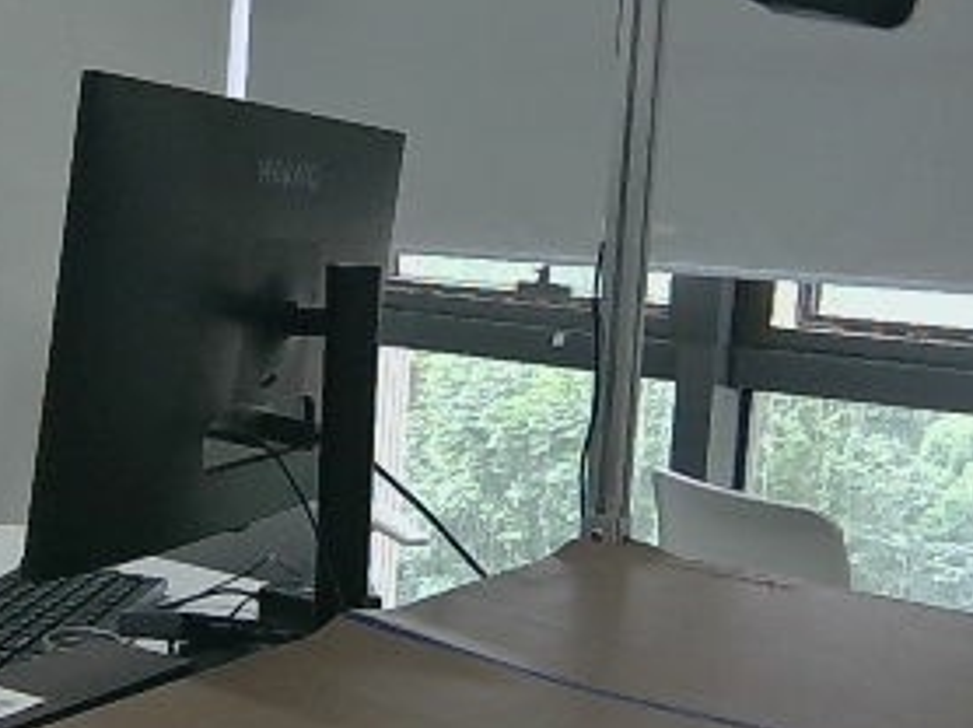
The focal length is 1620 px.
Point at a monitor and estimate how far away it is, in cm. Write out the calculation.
Location: (222, 267)
Edge pixels: (199, 540), (252, 102)
Apparent size = sqrt((252 - 199)**2 + (540 - 102)**2) = 441 px
Actual size ~ 31.4 cm
Distance = focal length * actual size / apparent size = 1620 * 31.4 / 441 = 115.3 cm
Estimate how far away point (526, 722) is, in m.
0.88
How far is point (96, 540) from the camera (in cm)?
104.0
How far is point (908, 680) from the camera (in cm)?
101.3
